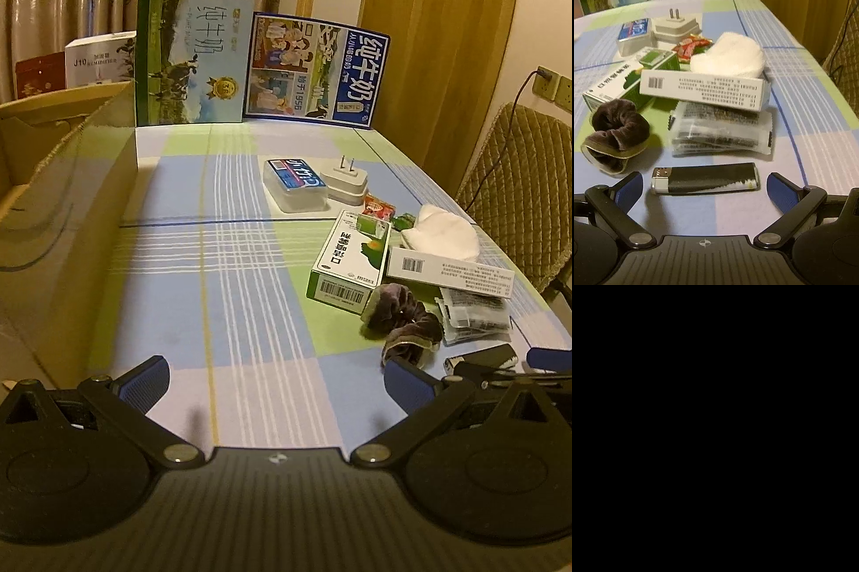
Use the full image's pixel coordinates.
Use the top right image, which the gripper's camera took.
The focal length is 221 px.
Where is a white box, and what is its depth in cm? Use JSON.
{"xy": [702, 89], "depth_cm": 19.3}
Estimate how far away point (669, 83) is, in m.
0.21
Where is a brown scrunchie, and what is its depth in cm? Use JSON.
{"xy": [617, 135], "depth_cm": 16.6}
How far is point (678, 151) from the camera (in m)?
0.19
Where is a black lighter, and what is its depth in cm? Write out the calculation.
Position in the image: (705, 179)
Opposite edges: (650, 182), (759, 177)
Span in pixels = √((759 − 650)² + (182 − 177)²) = 109 px
Physical span ≈ 8.4 cm
Depth = focal length × physical span ÷ span in pixels = 221 × 8.4 ÷ 109 = 17.0 cm
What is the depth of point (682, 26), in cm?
32.9
